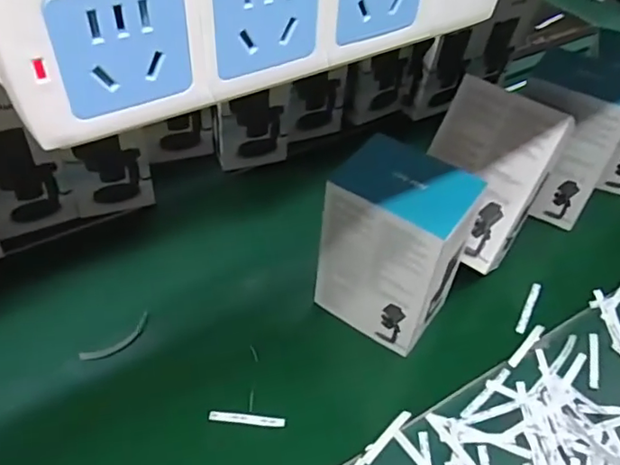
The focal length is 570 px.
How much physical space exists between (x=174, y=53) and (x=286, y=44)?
36 mm

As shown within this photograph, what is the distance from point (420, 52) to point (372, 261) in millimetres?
498

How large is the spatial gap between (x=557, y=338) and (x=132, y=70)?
2.447ft

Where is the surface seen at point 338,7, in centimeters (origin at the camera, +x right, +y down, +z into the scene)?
(0.9, -6.9, 17.6)

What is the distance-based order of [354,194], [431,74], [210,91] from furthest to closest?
[431,74], [354,194], [210,91]

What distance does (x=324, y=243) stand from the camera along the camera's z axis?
71.4 cm

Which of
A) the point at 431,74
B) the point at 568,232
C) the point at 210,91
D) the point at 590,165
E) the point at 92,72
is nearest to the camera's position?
the point at 92,72

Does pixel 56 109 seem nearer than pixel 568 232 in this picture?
Yes

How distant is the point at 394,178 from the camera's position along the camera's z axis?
64.8 centimetres

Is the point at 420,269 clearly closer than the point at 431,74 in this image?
Yes

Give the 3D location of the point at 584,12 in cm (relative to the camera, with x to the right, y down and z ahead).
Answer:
(74.7, -60.0, 155.5)

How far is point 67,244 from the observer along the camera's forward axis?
3.187 feet

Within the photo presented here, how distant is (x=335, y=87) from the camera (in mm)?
984

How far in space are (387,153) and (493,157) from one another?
0.17m

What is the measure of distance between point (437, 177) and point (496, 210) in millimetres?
150

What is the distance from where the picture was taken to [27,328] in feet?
3.27

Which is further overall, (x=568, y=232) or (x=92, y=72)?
(x=568, y=232)

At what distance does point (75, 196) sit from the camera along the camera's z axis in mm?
842

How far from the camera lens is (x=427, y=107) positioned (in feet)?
3.58

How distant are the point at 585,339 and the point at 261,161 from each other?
0.56 metres

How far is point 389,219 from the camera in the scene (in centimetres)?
61.6

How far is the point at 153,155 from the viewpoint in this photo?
3.136ft

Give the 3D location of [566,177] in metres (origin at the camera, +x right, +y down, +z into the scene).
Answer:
(0.389, -0.083, 0.867)
